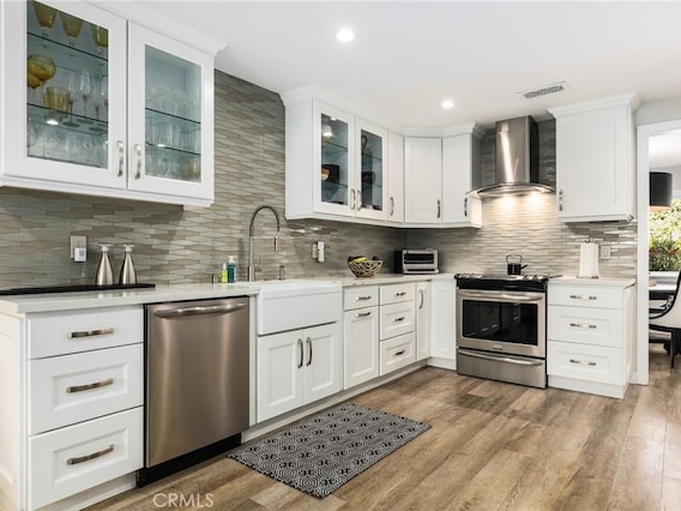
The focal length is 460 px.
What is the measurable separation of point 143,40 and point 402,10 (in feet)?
4.44

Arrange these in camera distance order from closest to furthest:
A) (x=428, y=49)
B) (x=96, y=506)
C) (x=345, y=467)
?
(x=96, y=506) < (x=345, y=467) < (x=428, y=49)

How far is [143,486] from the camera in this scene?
207 centimetres

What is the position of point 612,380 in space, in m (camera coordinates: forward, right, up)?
(3.39, 2.02, -0.93)

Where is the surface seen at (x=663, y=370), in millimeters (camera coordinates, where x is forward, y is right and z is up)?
(4231, 2997, -1061)

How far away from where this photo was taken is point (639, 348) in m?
3.82

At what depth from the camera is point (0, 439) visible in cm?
188

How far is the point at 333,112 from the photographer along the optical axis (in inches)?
143

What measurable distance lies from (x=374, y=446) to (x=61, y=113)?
7.50ft

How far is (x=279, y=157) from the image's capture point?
356 cm

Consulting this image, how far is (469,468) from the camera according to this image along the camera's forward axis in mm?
2289

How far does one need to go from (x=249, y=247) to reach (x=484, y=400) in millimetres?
2052

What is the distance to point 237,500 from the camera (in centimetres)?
197

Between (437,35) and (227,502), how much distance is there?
264 centimetres

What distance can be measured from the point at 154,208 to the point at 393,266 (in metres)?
2.81

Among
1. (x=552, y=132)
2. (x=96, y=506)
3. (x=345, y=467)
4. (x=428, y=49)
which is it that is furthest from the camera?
(x=552, y=132)

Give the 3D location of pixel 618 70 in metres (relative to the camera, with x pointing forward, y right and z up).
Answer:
(3.12, 1.90, 1.27)

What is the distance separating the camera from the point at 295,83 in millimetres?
3319

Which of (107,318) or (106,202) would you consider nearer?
(107,318)

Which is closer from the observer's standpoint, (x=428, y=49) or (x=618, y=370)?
(x=428, y=49)

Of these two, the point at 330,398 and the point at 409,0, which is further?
the point at 330,398

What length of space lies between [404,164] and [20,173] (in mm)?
3308

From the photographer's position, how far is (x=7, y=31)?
188cm
